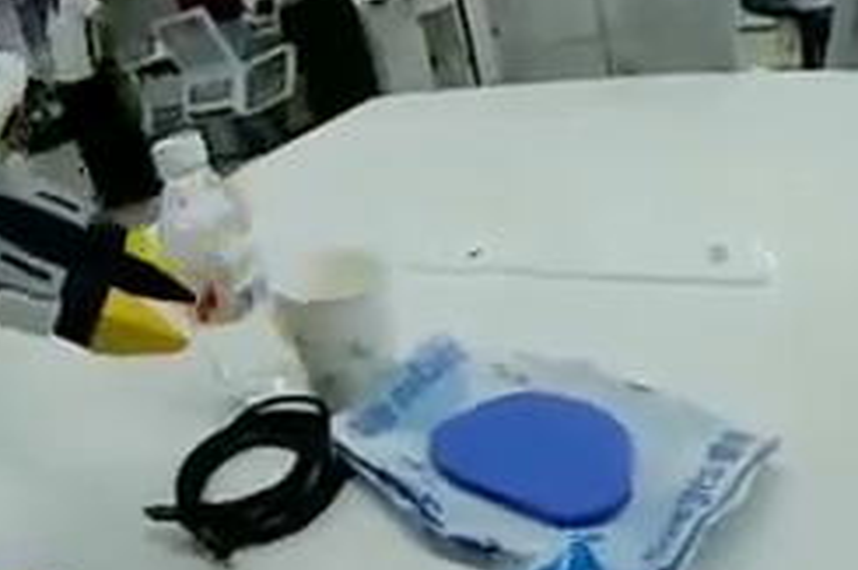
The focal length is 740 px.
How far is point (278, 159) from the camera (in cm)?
106.7
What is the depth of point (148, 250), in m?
0.370
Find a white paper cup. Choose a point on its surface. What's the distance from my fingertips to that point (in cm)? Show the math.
Where the fingertips would meet: pixel (539, 564), depth ≈ 12.8 cm
White paper cup: pixel (330, 305), depth ≈ 40.5 cm
Ahead = object depth - fingertip depth = 40.5 - 12.8 = 27.7 cm
Right of the fingertips ≈ -9.3 cm
Down from the fingertips ≈ -3.2 cm
Total distance = √(ahead² + right² + down²) = √(27.7² + (-9.3)² + (-3.2)²) = 29.4 cm
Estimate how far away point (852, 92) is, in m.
0.849
